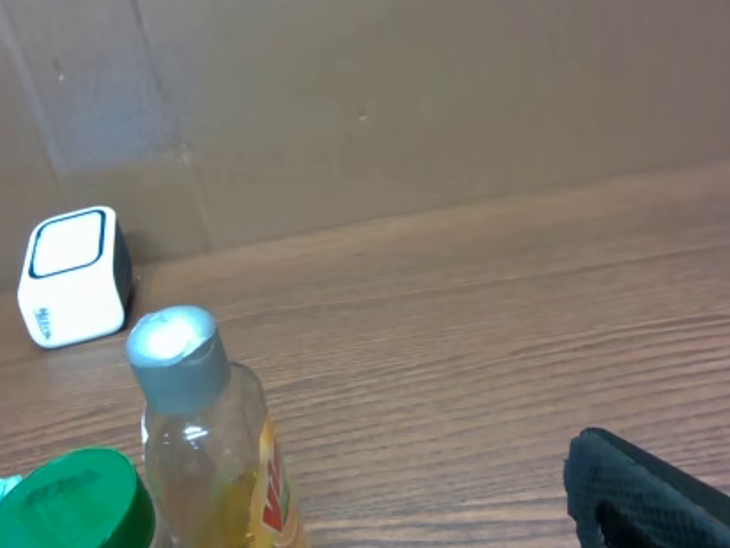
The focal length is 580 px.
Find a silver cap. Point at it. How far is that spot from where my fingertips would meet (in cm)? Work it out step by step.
Where the fingertips would meet: at (292, 455), depth: about 9.5 cm
Silver cap: at (175, 347), depth: about 18.4 cm
Ahead = object depth - fingertip depth = 18.4 - 9.5 = 8.9 cm
Right of the fingertips: about -3.7 cm
Down from the fingertips: about -0.2 cm
Straight-line distance = sqrt(ahead^2 + right^2 + down^2) = sqrt(8.9^2 + (-3.7)^2 + (-0.2)^2) = 9.6 cm
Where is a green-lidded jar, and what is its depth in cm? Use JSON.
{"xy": [76, 518], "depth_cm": 23.3}
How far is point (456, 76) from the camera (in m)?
0.561
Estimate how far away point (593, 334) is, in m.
0.385
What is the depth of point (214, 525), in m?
0.199
